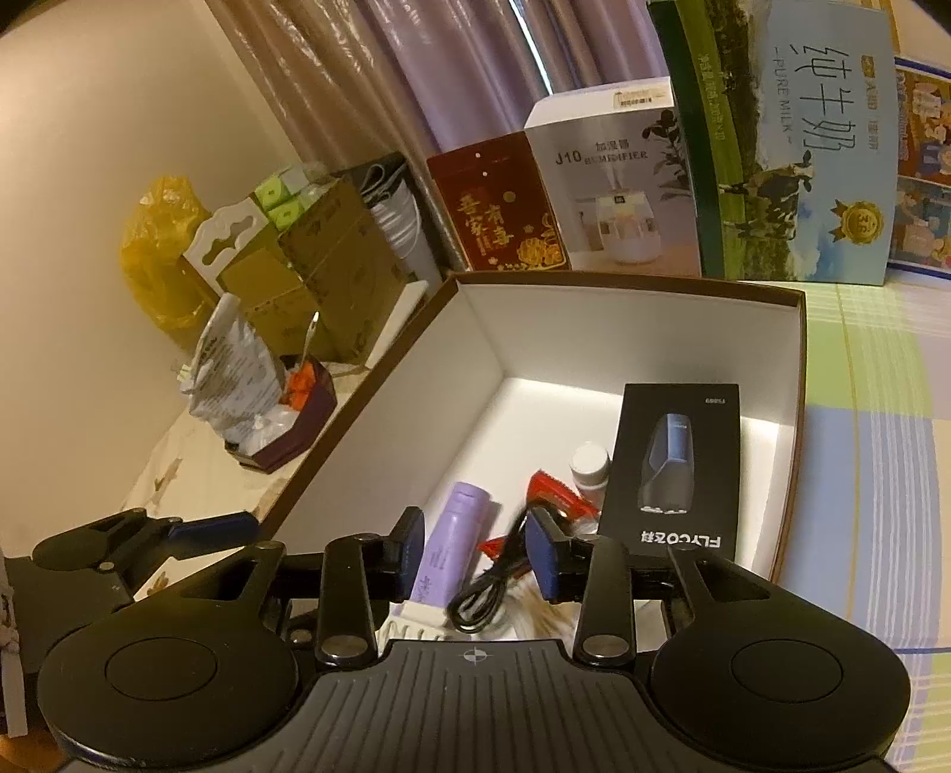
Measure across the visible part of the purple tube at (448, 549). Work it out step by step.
True span ≈ 8.6 cm
Edges: (430, 605), (471, 484)
Apparent span = √((471 - 430)² + (605 - 484)²) = 128 px
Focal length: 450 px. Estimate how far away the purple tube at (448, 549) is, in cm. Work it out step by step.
Distance = focal length × true span / apparent span = 450 × 8.6 / 128 = 30.2 cm
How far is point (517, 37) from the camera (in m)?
0.89
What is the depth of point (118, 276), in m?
1.04
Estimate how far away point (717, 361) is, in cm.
25.3
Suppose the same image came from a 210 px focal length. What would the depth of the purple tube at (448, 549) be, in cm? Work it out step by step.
Distance = focal length × true span / apparent span = 210 × 8.6 / 128 = 14.1 cm
